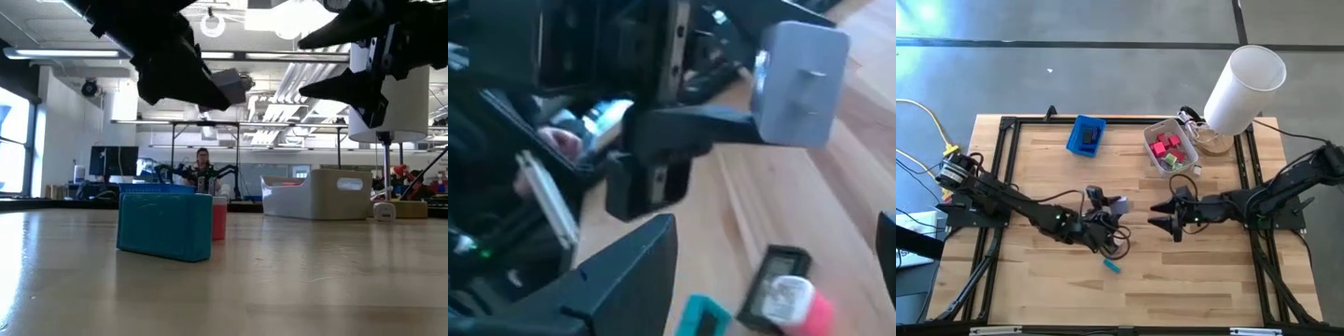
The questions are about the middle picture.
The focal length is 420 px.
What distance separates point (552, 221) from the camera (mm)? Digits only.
618
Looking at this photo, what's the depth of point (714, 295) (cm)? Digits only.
35.2
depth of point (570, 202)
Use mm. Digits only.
670
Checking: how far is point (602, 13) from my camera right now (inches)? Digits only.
8.1
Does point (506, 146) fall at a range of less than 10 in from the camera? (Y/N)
N.
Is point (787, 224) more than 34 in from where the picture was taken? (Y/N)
N.
